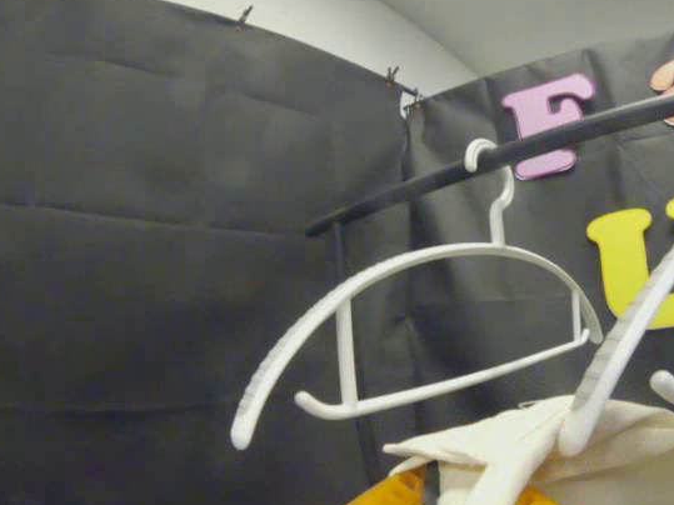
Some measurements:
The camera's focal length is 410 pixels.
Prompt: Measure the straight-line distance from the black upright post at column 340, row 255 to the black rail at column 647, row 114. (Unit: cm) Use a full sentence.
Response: The estimated distance from the black rail at column 647, row 114 to the black upright post at column 340, row 255 is 35.1 cm.

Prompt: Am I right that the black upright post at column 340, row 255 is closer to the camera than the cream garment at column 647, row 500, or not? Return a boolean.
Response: false

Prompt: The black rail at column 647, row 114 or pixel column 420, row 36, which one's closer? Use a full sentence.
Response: Comparing pixel column 420, row 36 and the black rail at column 647, row 114, the smaller distance from the camera belongs to the black rail at column 647, row 114.

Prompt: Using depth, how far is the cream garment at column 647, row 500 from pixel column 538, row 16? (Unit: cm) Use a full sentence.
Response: Between the cream garment at column 647, row 500 and pixel column 538, row 16, the distance is 289.8 cm.

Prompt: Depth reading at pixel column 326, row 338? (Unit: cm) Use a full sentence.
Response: Along the camera's viewing axis, pixel column 326, row 338 is 89.2 cm out.

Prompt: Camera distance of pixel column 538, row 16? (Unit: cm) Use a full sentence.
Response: The estimated depth of pixel column 538, row 16 from the camera is 196.4 cm.

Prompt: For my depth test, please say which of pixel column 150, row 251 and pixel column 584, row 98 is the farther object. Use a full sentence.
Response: Between pixel column 150, row 251 and pixel column 584, row 98, the object deeper in the scene is pixel column 584, row 98.

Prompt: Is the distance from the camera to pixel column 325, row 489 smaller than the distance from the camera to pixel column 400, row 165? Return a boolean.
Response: true

